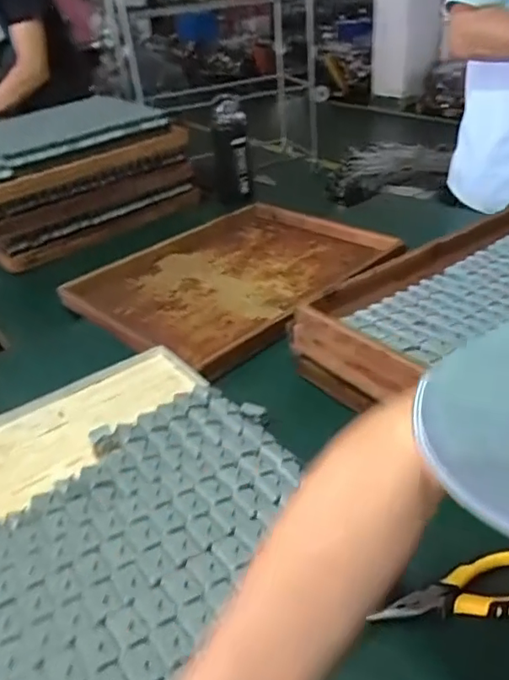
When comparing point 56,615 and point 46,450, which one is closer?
point 56,615

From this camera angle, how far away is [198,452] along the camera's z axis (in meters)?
0.537

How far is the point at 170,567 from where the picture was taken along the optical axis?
1.426 ft

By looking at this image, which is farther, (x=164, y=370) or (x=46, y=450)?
(x=164, y=370)

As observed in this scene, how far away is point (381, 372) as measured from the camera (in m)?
0.572

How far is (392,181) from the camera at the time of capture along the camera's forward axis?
2340 millimetres

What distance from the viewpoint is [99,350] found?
2.930ft

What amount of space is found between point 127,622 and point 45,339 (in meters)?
0.640

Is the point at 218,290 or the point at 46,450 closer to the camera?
the point at 46,450

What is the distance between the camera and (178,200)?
4.093 feet

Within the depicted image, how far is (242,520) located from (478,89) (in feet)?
3.078

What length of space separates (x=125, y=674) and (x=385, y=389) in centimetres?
35.8

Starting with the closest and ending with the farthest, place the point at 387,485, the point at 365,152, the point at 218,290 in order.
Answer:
the point at 387,485, the point at 218,290, the point at 365,152

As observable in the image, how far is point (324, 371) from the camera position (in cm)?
66.4

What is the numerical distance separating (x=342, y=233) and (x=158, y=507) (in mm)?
696

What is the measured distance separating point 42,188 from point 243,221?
15.96 inches

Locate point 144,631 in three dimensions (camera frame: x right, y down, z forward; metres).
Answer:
(-0.081, 0.214, 0.394)

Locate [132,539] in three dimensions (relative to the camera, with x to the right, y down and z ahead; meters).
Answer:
(-0.104, 0.171, 0.460)

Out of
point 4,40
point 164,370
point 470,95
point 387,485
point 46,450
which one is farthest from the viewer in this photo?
point 4,40

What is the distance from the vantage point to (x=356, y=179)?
2.408 meters

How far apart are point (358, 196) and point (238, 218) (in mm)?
1333

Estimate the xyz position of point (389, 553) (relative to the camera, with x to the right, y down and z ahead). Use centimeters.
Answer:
(7.6, 12.1, 30.3)

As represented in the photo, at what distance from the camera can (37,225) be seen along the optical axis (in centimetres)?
107.2
